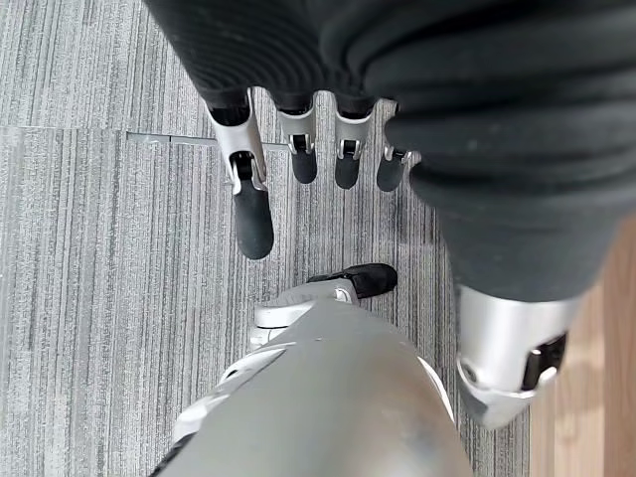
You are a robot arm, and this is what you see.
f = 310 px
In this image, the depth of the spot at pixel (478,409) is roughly 88mm.
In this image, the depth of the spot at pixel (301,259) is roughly 621mm.
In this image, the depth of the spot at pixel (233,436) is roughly 78mm.
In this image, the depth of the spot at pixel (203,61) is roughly 72mm.
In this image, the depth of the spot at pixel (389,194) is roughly 644mm.
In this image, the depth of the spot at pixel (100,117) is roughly 603mm.
